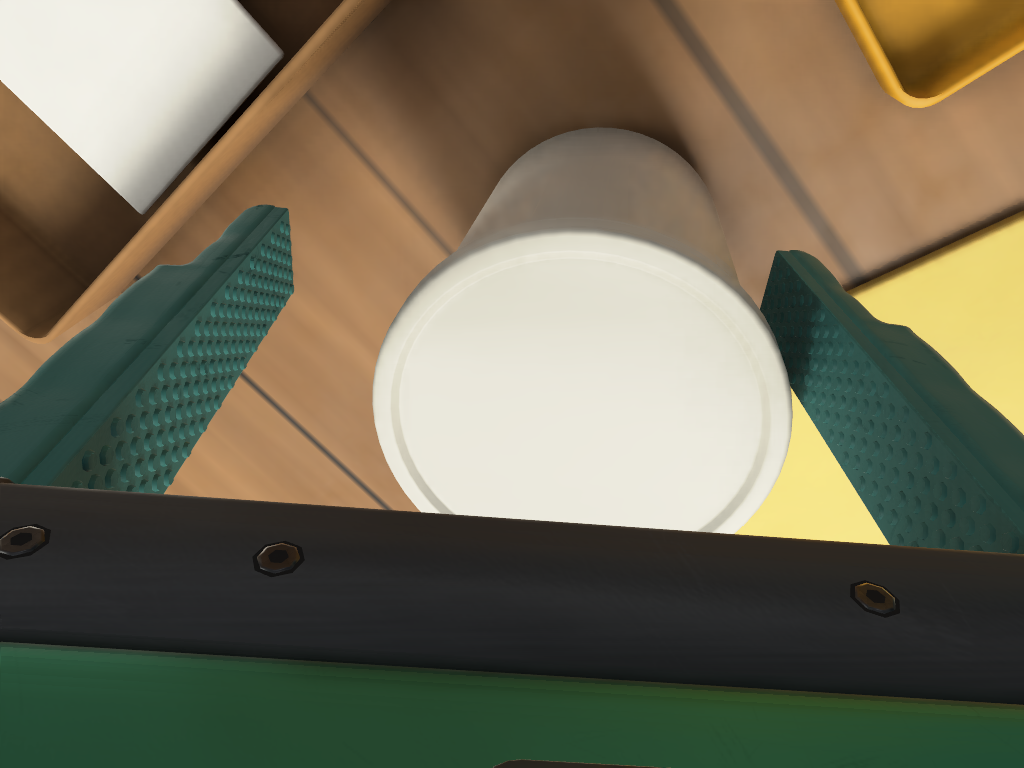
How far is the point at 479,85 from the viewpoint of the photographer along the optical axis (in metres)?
0.275

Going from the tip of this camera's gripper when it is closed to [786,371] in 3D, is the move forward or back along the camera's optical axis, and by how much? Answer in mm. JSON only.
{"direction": "back", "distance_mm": 33}

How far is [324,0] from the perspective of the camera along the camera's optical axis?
0.870 feet

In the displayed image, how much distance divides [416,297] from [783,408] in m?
0.090

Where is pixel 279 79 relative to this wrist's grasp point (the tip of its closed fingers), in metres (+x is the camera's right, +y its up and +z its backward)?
(-0.077, 0.064, -0.029)

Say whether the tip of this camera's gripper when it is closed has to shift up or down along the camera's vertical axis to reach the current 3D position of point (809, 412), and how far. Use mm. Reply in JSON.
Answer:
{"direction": "down", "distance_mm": 37}

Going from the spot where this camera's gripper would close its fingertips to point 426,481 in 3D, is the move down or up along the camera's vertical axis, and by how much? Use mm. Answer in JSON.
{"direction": "down", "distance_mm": 58}

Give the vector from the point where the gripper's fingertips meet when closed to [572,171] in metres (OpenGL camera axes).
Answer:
(0.013, 0.032, -0.017)

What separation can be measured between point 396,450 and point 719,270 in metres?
0.093

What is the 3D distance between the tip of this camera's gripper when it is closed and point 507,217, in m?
0.016

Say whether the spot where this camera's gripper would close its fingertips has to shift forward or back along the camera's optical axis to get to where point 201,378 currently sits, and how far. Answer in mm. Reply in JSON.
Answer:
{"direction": "back", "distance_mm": 61}

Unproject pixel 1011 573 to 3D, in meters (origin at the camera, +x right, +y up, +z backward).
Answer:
(0.053, -0.020, -0.080)

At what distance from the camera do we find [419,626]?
6.7 centimetres

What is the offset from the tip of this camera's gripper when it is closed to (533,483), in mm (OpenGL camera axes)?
(1, -57, 5)

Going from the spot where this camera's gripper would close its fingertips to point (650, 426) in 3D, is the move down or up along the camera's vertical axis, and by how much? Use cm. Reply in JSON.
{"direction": "down", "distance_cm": 4.1}

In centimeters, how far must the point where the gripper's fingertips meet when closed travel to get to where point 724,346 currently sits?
5.9

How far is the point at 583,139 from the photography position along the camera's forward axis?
259 millimetres

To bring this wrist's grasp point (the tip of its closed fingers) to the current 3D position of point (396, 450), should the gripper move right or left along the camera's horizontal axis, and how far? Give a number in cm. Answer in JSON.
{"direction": "left", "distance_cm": 3.6}

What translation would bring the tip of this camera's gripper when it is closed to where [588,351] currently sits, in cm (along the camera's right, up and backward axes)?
(1.3, -2.3, 2.7)

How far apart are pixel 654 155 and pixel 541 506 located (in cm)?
12.5
